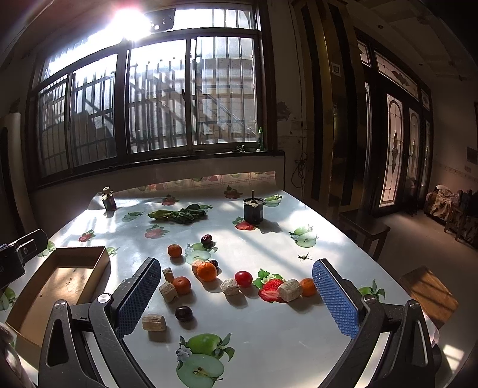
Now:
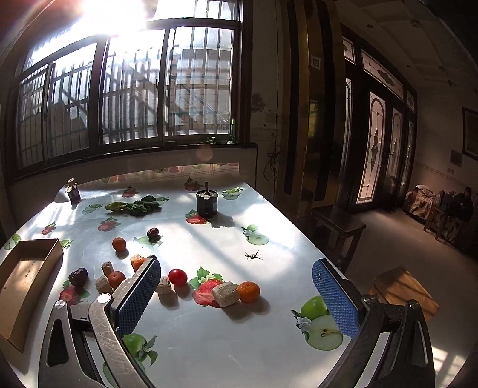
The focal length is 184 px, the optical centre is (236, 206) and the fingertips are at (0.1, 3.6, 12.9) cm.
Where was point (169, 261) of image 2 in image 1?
[230, 265]
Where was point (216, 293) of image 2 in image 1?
[284, 289]
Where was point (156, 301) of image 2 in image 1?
[224, 301]
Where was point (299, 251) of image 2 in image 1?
[345, 251]
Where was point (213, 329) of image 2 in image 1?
[281, 321]
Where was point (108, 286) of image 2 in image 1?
[173, 291]
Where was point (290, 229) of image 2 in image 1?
[334, 232]
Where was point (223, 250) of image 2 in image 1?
[277, 253]
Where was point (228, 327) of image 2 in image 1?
[294, 318]
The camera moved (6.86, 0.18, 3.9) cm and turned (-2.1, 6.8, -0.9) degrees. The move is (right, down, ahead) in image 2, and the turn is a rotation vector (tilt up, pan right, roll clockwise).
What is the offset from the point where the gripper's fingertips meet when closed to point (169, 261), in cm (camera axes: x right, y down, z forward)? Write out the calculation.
In image 1: (230, 265)
Lens distortion: too large to triangulate
Estimated depth ≈ 32.2 cm
Right of the camera ≈ -12.7 cm
Down from the camera ≈ 10.6 cm
From the fingertips = (right, down, depth) − fingertips = (-12.7, 10.6, 32.2) − (0.1, 3.6, 12.9) = (-12.8, 7.0, 19.3) cm
Between the fingers? no
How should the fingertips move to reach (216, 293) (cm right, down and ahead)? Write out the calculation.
In image 1: (284, 289)
Lens distortion: too large to triangulate
Estimated depth ≈ 23.0 cm
Right of the camera ≈ -2.7 cm
Down from the camera ≈ 11.9 cm
From the fingertips = (right, down, depth) − fingertips = (-2.7, 11.9, 23.0) − (0.1, 3.6, 12.9) = (-2.8, 8.3, 10.1) cm
Between the fingers? no
